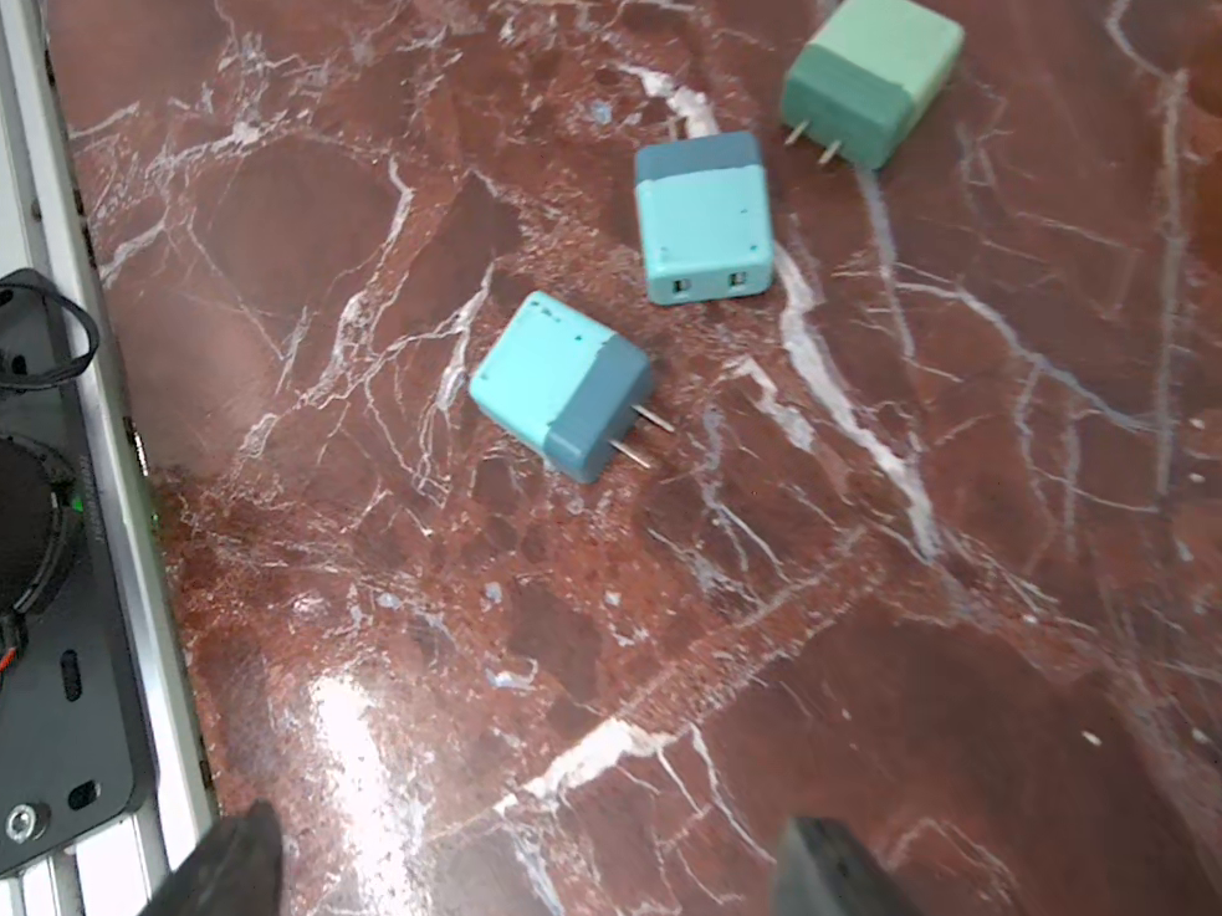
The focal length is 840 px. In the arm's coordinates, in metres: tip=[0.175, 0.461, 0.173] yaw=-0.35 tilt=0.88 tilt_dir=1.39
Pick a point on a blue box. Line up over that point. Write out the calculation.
Blue box: pixel (701, 194)
Spot straight below the gripper: (638, 790)
Error right in the image ~ 0.030 m
Error up in the image ~ 0.164 m
Image right, in the arm's axes = (cos(yaw), sin(yaw)) = (cos(-0.35), sin(-0.35)) = (0.939, -0.343)
Image up, in the arm's axes = (-sin(yaw), cos(yaw)) = (0.343, 0.939)
Move = error right * image right + error up * image up = 0.030 * (0.939, -0.343) + 0.164 * (0.343, 0.939) = (0.084, 0.144) m
Target = tip + move = (0.175, 0.461) + (0.084, 0.144) = (0.259, 0.605) m
Distance to move = sqrt(0.084**2 + 0.144**2) = 0.167 m
Lined up already (within 0.02 m)? 0.167 >= 0.02, so no
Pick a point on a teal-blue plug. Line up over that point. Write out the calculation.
Teal-blue plug: pixel (561, 380)
Spot straight below the gripper: (638, 790)
Error right in the image ~ -0.016 m
Error up in the image ~ 0.107 m
Image right, in the arm's axes = (cos(yaw), sin(yaw)) = (cos(-0.35), sin(-0.35)) = (0.939, -0.343)
Image up, in the arm's axes = (-sin(yaw), cos(yaw)) = (0.343, 0.939)
Move = error right * image right + error up * image up = -0.016 * (0.939, -0.343) + 0.107 * (0.343, 0.939) = (0.022, 0.106) m
Target = tip + move = (0.175, 0.461) + (0.022, 0.106) = (0.197, 0.567) m
Distance to move = sqrt(0.022**2 + 0.106**2) = 0.108 m
Lined up already (within 0.02 m)? 0.108 >= 0.02, so no
